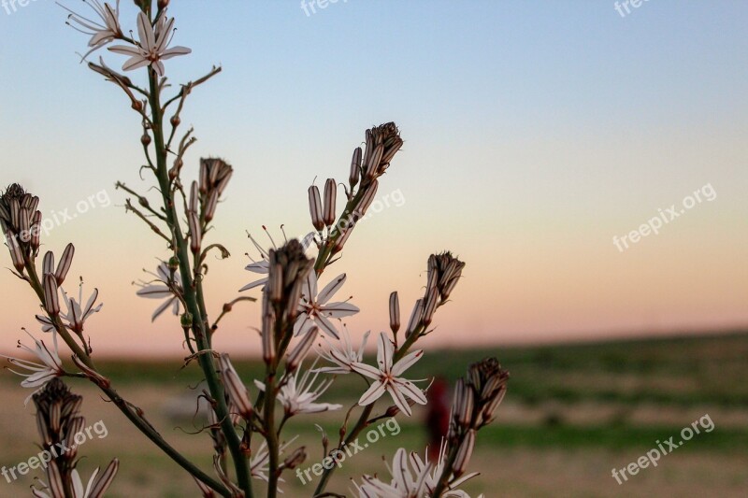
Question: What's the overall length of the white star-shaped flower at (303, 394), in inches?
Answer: 1.4 inches

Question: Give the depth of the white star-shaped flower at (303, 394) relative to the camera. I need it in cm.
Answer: 48.8 centimetres

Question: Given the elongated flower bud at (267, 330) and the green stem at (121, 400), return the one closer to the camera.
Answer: the elongated flower bud

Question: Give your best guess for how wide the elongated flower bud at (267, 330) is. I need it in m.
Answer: 0.004 metres

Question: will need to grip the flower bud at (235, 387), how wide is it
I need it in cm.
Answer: 0.6 centimetres

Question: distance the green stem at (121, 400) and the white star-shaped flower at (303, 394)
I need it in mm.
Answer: 72 millimetres

